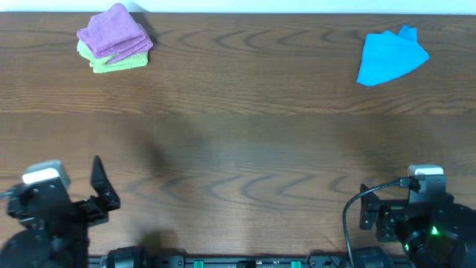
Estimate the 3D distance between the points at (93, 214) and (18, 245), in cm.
12.7
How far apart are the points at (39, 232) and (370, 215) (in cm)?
45.9
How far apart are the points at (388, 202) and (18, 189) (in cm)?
54.4
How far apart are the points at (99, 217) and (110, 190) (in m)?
0.04
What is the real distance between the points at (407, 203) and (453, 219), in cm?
11.7
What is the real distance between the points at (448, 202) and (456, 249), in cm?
6.2
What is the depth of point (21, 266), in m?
0.34
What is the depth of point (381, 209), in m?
0.52
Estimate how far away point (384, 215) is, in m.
0.51
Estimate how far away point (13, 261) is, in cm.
34.6
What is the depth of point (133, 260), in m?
0.68
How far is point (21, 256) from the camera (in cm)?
34.9
